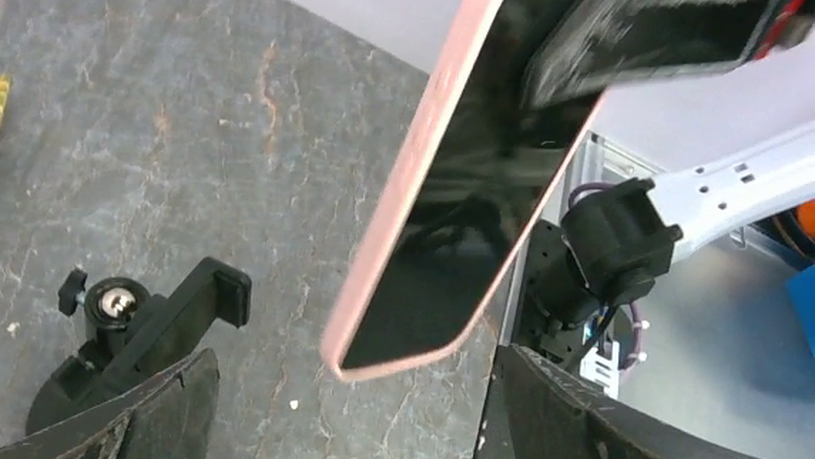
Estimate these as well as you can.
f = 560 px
The approach-axis offset between the TCP and the pink phone is 0.059m.
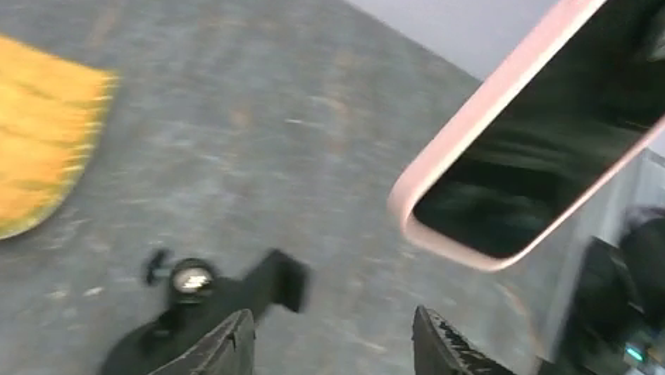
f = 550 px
The approach-axis offset between the TCP and the pink phone is 0.062m.
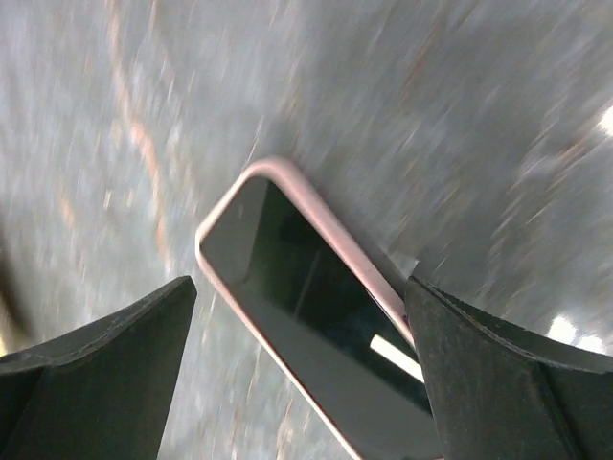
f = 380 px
The approach-axis offset between the TCP and the phone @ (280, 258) is 0.021m.
